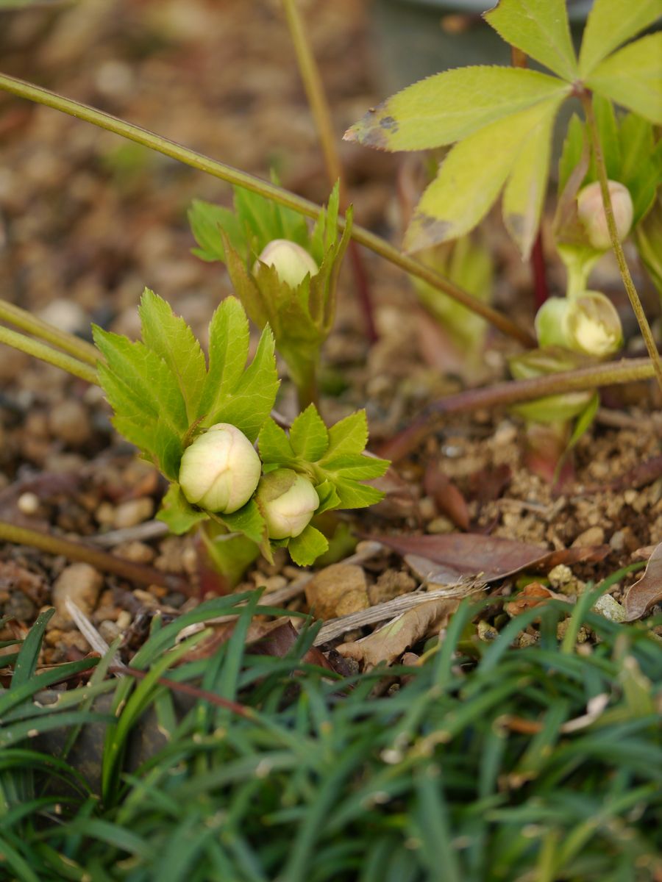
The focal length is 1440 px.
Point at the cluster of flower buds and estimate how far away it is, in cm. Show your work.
Position in the image: (239, 477)
Endpoints: (184, 450), (312, 516)
Apparent size = √((312 - 184)² + (516 - 450)²) = 144 px
True size ≈ 3.0 cm
Distance = focal length · true size / apparent size = 1440 · 3.0 / 144 = 30.0 cm
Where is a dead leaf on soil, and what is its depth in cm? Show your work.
Position in the image: (481, 556)
Endpoints: (374, 538), (603, 557)
Apparent size = √((603 - 374)² + (557 - 538)²) = 230 px
True size ≈ 5.4 cm
Distance = focal length · true size / apparent size = 1440 · 5.4 / 230 = 33.8 cm
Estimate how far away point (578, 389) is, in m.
0.343
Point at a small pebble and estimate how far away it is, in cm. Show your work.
Position in the image: (76, 590)
Endpoints: (54, 622), (93, 566)
Apparent size = √((93 - 54)² + (622 - 566)²) = 68 px
True size ≈ 1.7 cm
Distance = focal length · true size / apparent size = 1440 · 1.7 / 68 = 36.0 cm
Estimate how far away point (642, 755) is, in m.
0.254
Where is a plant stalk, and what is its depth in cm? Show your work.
Position in the image: (515, 398)
Endpoints: (378, 450), (648, 361)
Apparent size = √((648 - 378)² + (450 - 361)²) = 284 px
True size ≈ 6.9 cm
Distance = focal length · true size / apparent size = 1440 · 6.9 / 284 = 35.0 cm
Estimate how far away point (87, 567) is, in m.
0.358
